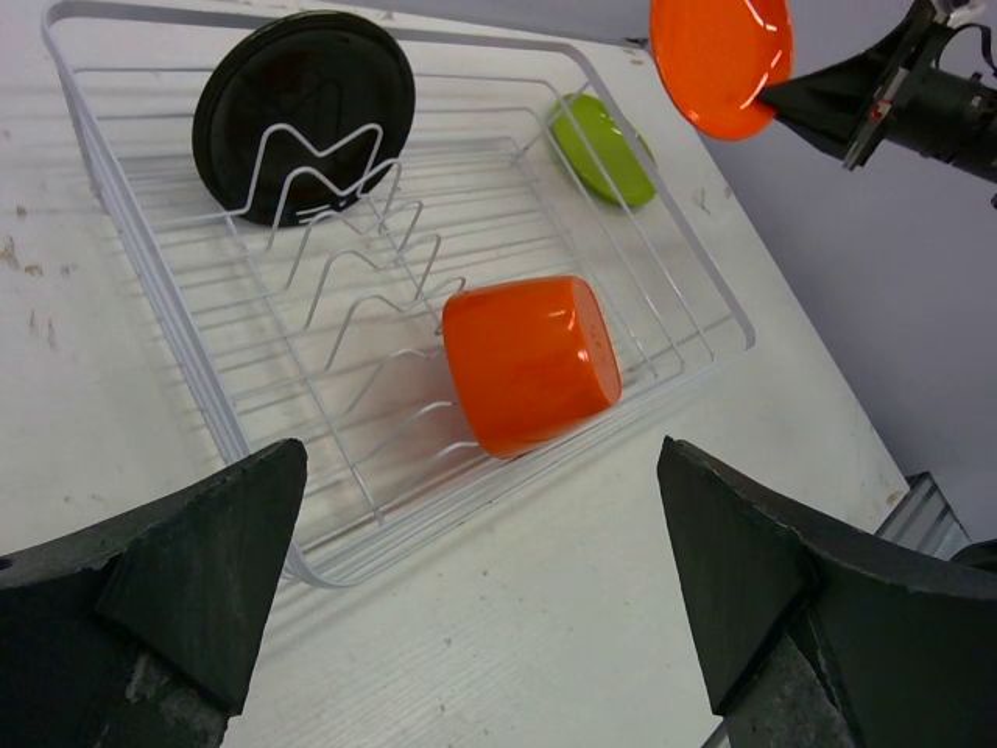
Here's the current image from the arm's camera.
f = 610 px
(1) Which border of the image, right or left, is nearer to the black plate at (x=323, y=74)?
Solution: Left.
(2) On which side should I place a label so it sits over the black plate at (x=323, y=74), left or right?
Solution: Left.
